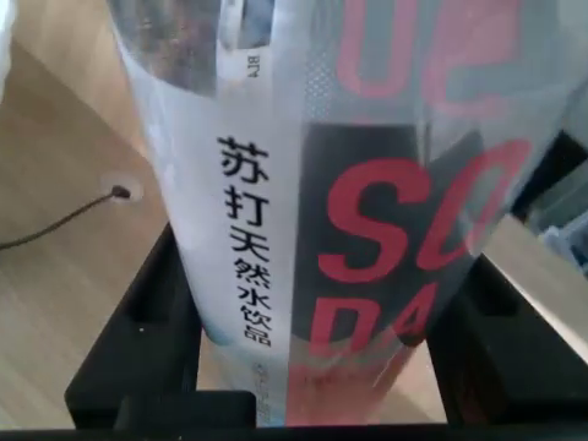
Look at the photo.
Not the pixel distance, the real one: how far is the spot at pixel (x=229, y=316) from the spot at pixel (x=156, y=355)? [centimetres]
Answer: 1.6 centimetres.
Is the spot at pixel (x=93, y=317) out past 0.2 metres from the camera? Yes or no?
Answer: Yes.
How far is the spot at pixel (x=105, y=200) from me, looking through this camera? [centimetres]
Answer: 48.0 centimetres.
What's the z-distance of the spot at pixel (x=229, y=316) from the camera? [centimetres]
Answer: 7.9 centimetres.
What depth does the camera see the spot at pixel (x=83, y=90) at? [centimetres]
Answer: 56.1 centimetres.
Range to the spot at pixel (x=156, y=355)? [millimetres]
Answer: 75 millimetres.
